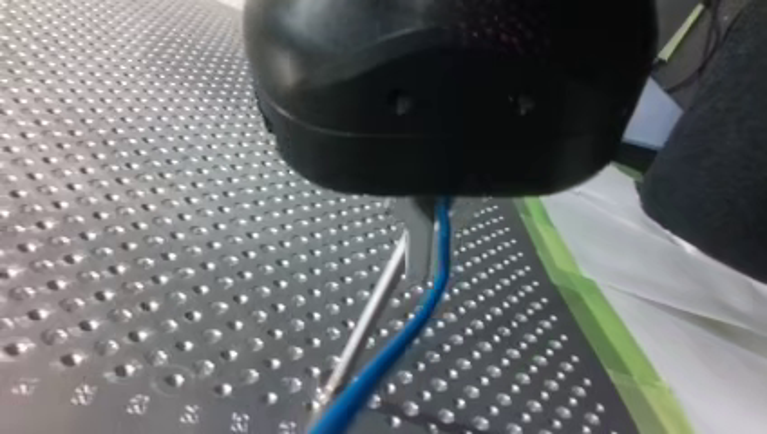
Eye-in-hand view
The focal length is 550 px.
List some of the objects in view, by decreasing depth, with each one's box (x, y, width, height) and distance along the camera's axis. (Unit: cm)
green tape: [657, 4, 48, 57]; 120.9 cm
white plastic sheet: [543, 168, 224, 266]; 51.1 cm
green tape: [516, 199, 177, 235]; 35.7 cm

